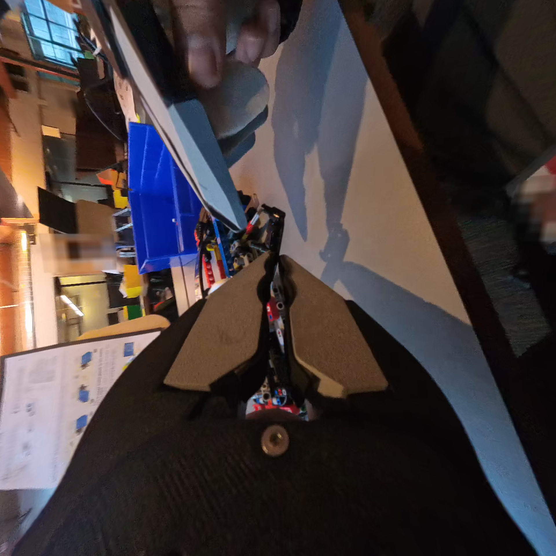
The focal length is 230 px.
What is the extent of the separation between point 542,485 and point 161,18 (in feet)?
0.86

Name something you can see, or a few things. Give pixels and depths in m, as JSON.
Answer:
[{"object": "blue bin", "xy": [156, 204], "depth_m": 0.606}]

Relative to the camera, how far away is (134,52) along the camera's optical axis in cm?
10.0

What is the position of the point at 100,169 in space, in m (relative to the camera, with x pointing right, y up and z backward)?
(-0.553, 0.339, -0.727)

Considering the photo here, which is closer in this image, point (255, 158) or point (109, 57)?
point (109, 57)

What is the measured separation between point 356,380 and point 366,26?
0.21 m

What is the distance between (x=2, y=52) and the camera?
3453 millimetres

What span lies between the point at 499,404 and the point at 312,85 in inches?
8.88

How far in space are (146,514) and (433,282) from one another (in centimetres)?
13.6

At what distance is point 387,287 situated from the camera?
0.468 feet

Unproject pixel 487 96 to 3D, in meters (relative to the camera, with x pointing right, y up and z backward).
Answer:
(0.117, 0.102, -0.131)

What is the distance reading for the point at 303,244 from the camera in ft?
0.66

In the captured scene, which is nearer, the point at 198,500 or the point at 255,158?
the point at 198,500

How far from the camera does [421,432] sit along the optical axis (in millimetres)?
55

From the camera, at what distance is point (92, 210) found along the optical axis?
1.76 metres

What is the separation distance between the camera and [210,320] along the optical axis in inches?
3.37

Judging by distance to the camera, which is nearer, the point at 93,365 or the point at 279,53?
the point at 279,53

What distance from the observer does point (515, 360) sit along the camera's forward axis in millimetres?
103
